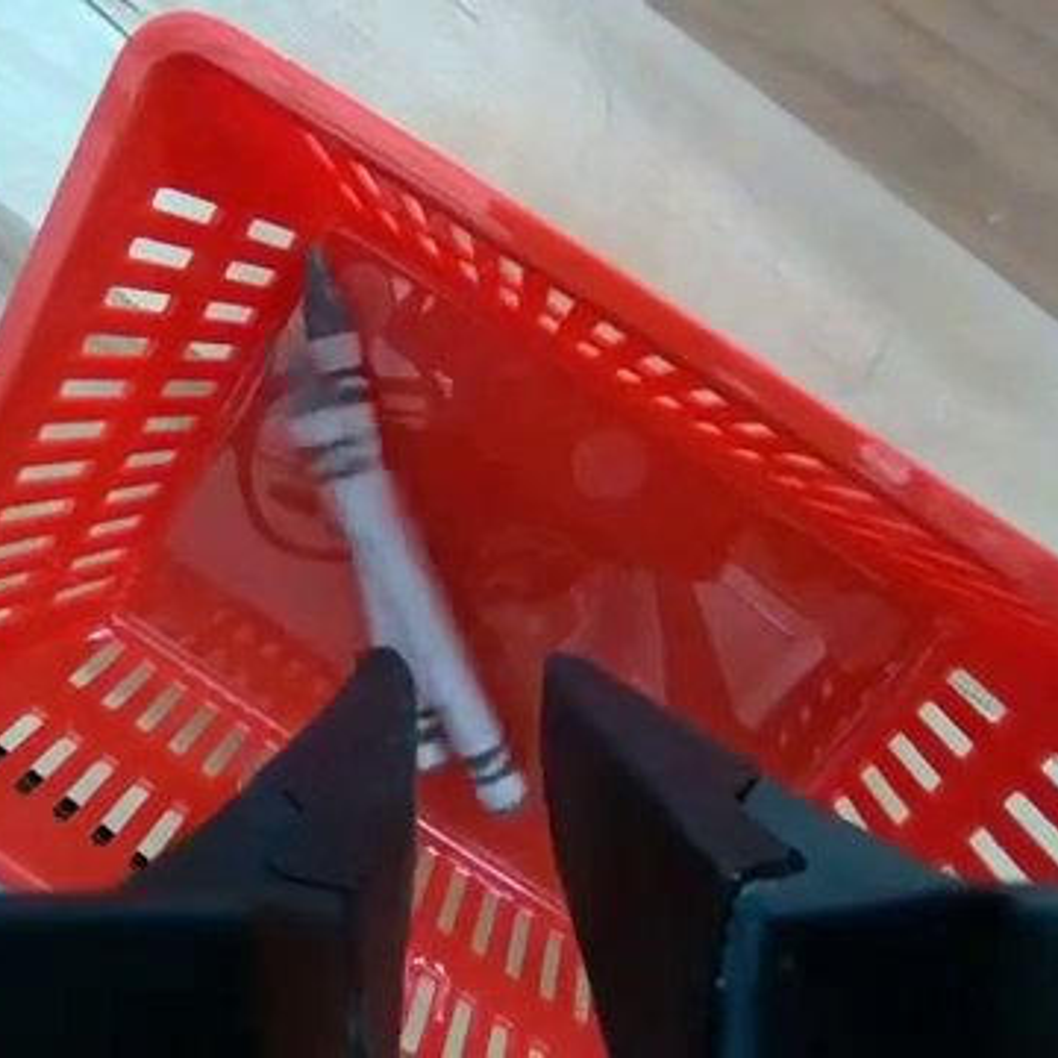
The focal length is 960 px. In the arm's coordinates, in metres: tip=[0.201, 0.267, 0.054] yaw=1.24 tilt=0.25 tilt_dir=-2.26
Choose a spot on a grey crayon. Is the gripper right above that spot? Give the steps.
Grey crayon: pixel (383, 545)
Spot straight below the gripper: (543, 545)
Error right in the image ≈ -0.026 m
Error up in the image ≈ 0.001 m
Image right, in the arm's axes = (cos(yaw), sin(yaw)) = (cos(1.24), sin(1.24)) = (0.325, 0.946)
Image up, in the arm's axes = (-sin(yaw), cos(yaw)) = (-0.946, 0.325)
Move = error right × image right + error up × image up = -0.026 × (0.325, 0.946) + 0.001 × (-0.946, 0.325) = (-0.009, -0.024) m
Target = tip + move = (0.201, 0.267) + (-0.009, -0.024) = (0.192, 0.243) m
Length of the move = √((-0.009)² + (-0.024)²) = 0.026 m
Lined up (within 0.02 m)? 0.026 ≥ 0.02, so no
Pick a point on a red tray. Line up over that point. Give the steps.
Red tray: pixel (77, 515)
Spot straight below the gripper: (543, 545)
Error right in the image ≈ -0.070 m
Error up in the image ≈ 0.009 m
Image right, in the arm's axes = (cos(yaw), sin(yaw)) = (cos(1.24), sin(1.24)) = (0.325, 0.946)
Image up, in the arm's axes = (-sin(yaw), cos(yaw)) = (-0.946, 0.325)
Move = error right × image right + error up × image up = -0.070 × (0.325, 0.946) + 0.009 × (-0.946, 0.325) = (-0.031, -0.063) m
Target = tip + move = (0.201, 0.267) + (-0.031, -0.063) = (0.170, 0.204) m
Length of the move = √((-0.031)² + (-0.063)²) = 0.070 m
Lined up before the move (within 0.02 m)? 0.070 ≥ 0.02, so no
